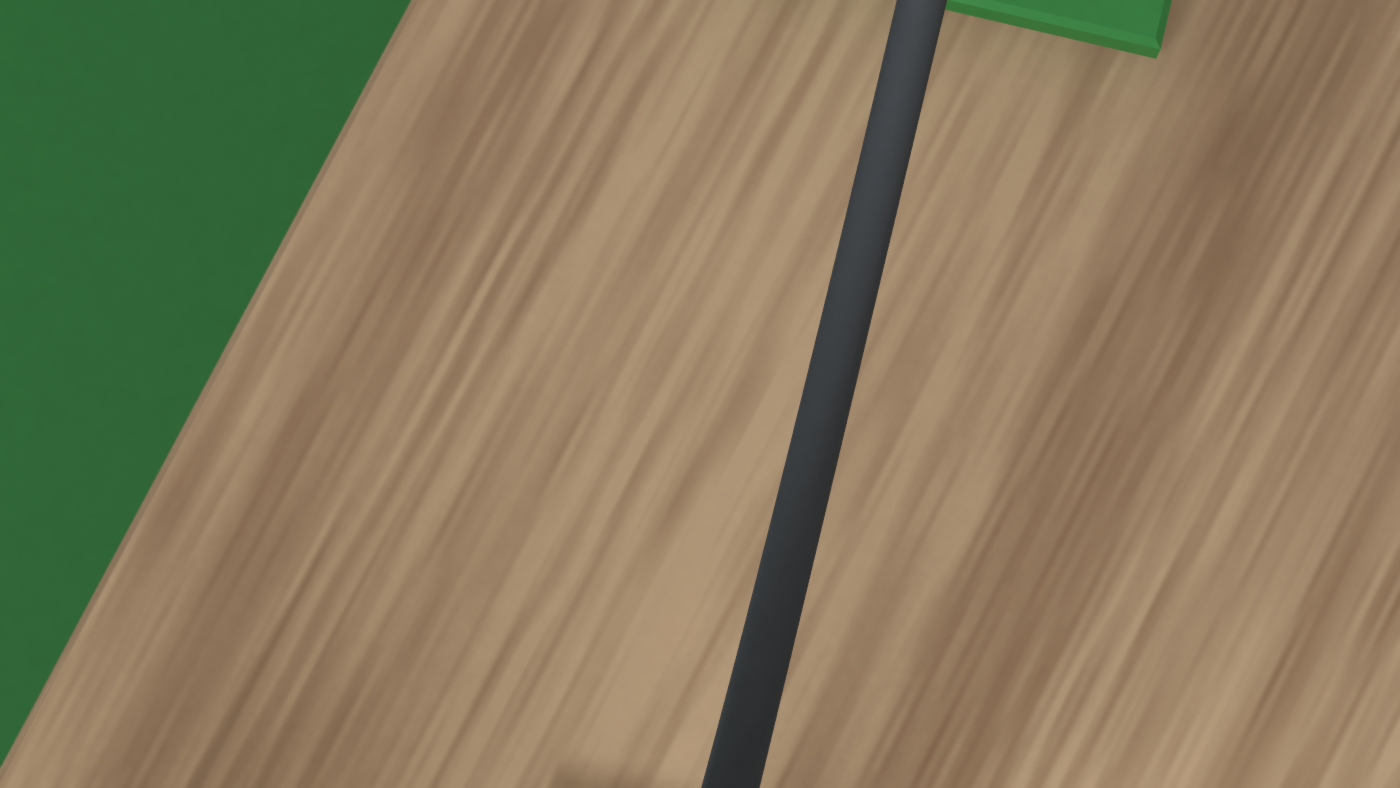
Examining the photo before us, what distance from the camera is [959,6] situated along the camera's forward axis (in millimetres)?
1100

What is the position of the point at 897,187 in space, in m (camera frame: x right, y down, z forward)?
(0.042, -0.044, 0.924)

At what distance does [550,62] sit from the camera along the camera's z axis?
3.633ft

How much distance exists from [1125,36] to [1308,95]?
5.1cm

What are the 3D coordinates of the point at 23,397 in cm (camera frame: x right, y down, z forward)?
(-31.8, 0.2, 203.0)

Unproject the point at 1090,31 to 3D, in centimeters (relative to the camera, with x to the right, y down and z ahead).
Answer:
(9.9, -9.2, 109.4)

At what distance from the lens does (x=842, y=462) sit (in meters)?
1.092

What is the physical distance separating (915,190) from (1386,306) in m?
0.123

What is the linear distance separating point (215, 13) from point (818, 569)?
1.027m

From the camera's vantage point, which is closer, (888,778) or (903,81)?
(903,81)

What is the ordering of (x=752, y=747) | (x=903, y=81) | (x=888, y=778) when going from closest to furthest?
1. (x=752, y=747)
2. (x=903, y=81)
3. (x=888, y=778)

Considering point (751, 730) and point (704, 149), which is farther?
point (704, 149)

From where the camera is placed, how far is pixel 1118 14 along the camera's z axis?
109.3cm

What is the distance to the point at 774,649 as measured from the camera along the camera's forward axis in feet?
2.768

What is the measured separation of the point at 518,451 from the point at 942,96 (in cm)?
14.2

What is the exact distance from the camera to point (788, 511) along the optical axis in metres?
0.880

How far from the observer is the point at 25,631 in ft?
6.608

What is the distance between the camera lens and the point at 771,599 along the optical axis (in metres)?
0.858

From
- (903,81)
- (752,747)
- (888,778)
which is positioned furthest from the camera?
(888,778)

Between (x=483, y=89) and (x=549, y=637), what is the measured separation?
142 millimetres

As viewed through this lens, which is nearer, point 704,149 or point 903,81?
point 903,81

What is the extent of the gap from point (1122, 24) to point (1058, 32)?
1.8 centimetres

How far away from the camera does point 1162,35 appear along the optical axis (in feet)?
3.589
